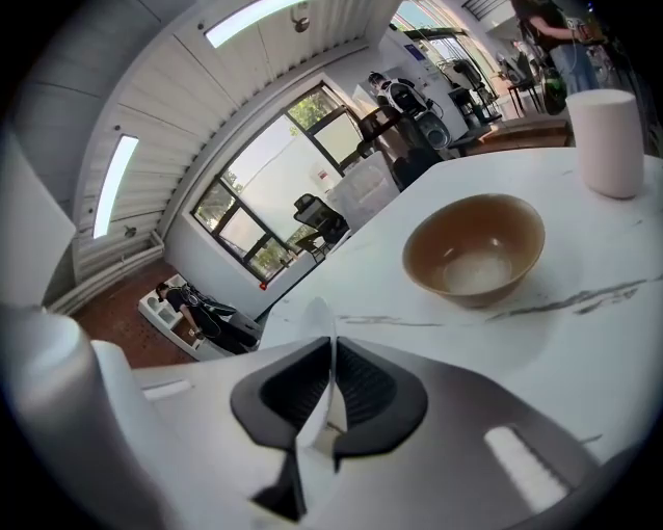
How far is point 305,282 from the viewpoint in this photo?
1.435 ft

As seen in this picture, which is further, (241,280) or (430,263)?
(241,280)

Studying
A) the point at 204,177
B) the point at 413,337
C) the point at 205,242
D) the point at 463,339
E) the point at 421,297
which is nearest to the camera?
the point at 463,339

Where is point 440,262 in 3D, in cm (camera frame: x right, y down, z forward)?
(11.5, -0.2, 14.6)

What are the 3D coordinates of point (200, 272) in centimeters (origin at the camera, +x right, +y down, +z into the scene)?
(-260.0, 17.3, 258.7)

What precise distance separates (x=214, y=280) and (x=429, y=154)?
368.4 cm

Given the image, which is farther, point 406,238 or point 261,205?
point 261,205

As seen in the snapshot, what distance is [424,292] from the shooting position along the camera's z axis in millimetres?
151

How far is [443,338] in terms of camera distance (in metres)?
0.106

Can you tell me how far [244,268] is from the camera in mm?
2883

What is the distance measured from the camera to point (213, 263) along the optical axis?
2.580 m

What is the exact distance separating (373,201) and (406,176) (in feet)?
1.424

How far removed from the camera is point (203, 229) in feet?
8.186

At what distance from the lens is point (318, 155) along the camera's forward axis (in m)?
2.359

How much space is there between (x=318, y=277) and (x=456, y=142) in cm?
115.1

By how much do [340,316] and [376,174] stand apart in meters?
0.784

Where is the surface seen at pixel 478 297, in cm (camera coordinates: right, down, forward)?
(9.7, 2.3, 8.0)

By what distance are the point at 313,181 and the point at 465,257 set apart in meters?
2.381

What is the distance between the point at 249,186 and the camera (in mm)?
2448

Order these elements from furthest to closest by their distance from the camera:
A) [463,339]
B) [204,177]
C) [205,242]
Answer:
[205,242] → [204,177] → [463,339]

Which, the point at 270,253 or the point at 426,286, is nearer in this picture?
the point at 426,286

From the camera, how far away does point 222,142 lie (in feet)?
5.894

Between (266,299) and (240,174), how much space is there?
2423 millimetres
